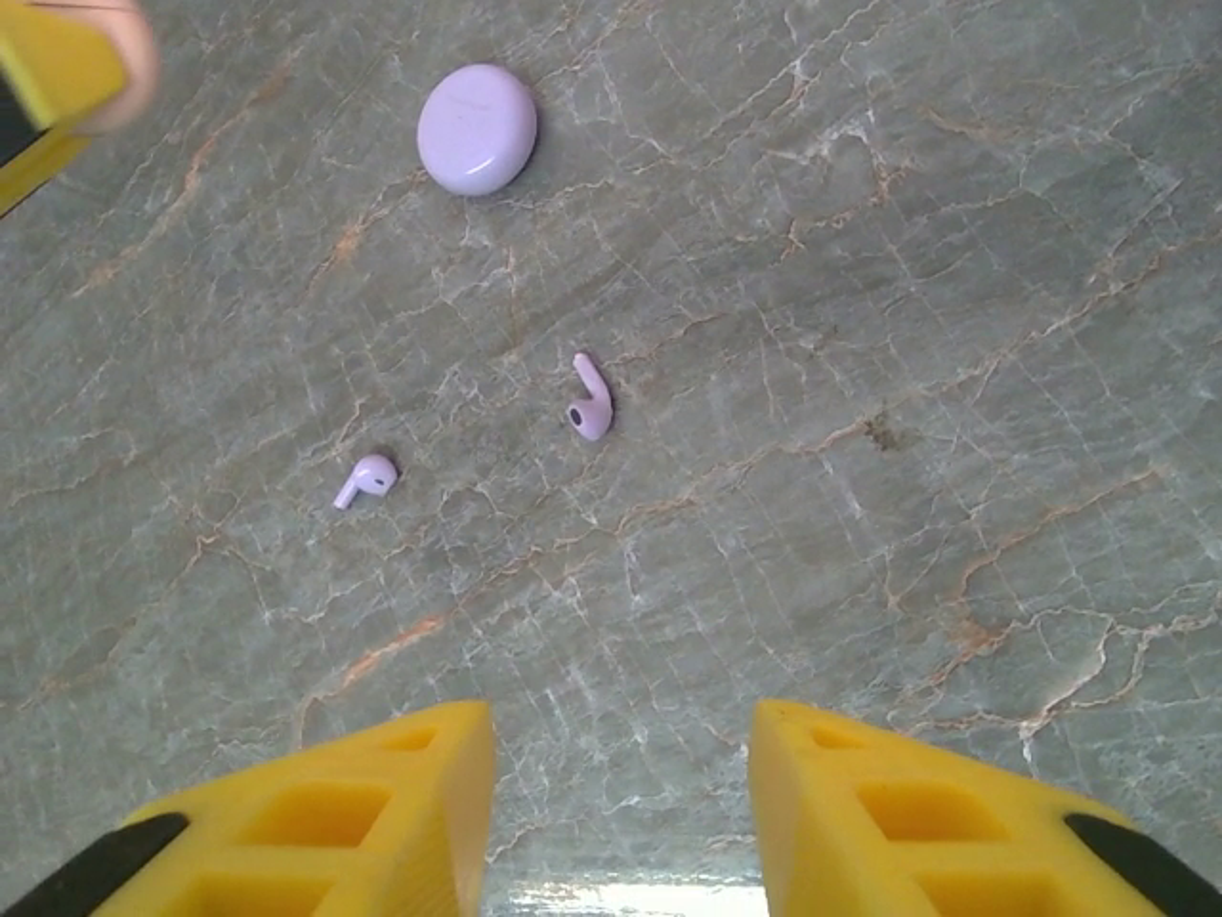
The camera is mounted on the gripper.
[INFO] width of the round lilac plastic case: 4.8 cm
